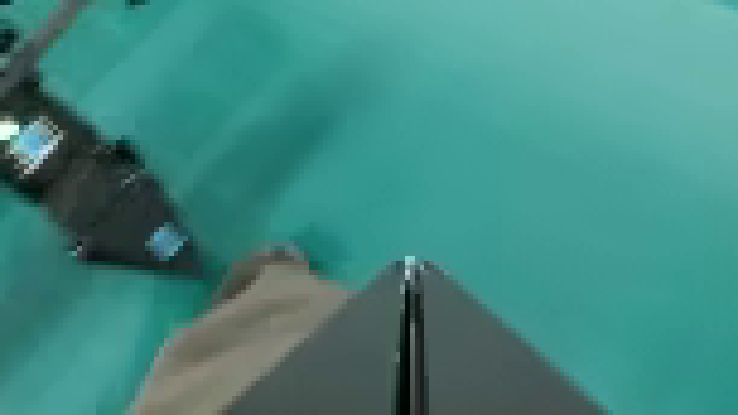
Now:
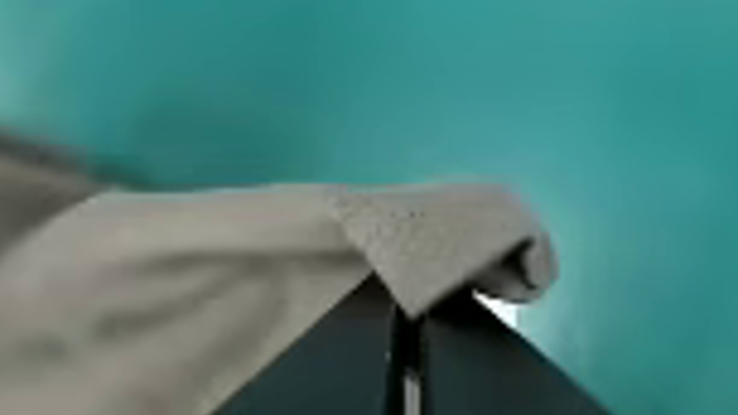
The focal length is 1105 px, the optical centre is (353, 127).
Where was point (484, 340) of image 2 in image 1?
on the gripper
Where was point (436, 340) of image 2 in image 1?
on the gripper
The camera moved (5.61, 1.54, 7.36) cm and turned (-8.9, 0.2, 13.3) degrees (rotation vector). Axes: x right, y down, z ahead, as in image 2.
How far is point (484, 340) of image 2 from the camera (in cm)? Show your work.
Match in image 1: it moves with the camera, so can't triangulate
Depth ≈ 13.4 cm
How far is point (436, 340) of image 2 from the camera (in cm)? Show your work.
Match in image 1: it moves with the camera, so can't triangulate
Depth ≈ 13.6 cm
